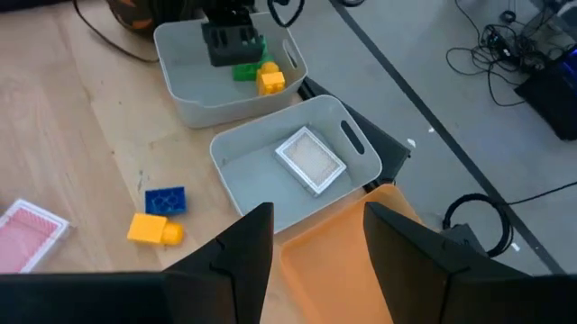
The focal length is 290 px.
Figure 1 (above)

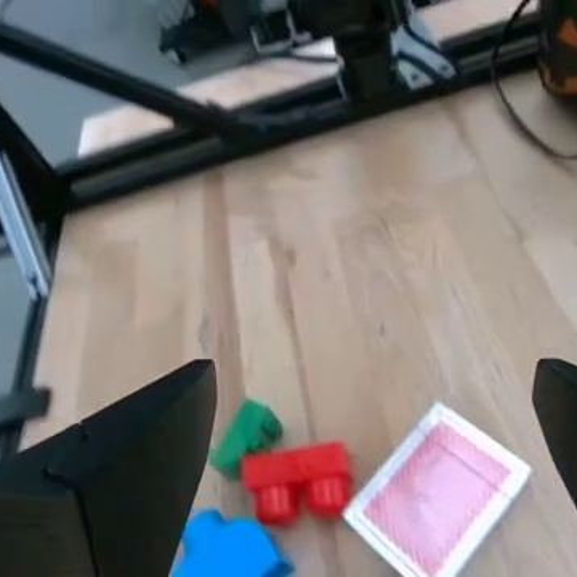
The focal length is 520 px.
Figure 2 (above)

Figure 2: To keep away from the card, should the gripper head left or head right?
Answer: Left.
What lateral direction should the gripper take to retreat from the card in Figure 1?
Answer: Right.
